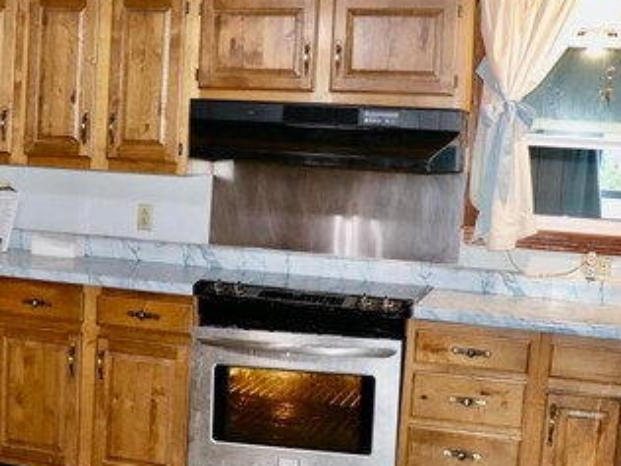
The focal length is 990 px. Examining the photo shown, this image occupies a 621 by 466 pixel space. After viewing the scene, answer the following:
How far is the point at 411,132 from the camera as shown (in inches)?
147

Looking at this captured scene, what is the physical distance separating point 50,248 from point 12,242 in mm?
329

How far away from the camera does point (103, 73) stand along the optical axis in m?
3.98

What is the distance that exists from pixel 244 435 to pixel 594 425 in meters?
1.22

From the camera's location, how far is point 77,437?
3.83 metres

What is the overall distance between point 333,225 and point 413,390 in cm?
90

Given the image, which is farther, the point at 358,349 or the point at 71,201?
the point at 71,201

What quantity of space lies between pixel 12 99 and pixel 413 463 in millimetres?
2205

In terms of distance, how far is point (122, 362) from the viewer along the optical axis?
3761 millimetres

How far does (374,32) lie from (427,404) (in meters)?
1.38

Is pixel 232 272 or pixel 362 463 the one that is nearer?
pixel 362 463

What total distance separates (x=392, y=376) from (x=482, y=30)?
1.44 metres

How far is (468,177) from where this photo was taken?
4.10 m

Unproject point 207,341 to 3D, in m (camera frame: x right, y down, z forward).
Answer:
(-0.38, 0.40, 3.62)

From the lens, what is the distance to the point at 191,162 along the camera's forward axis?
13.1 feet

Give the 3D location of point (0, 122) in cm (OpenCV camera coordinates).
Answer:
(-131, -47, 411)

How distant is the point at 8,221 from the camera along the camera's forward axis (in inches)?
171

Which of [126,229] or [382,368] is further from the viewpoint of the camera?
[126,229]

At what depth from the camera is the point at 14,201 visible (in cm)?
437

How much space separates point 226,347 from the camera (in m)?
3.60

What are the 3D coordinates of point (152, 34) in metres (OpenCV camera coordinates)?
(-0.63, -0.79, 3.93)
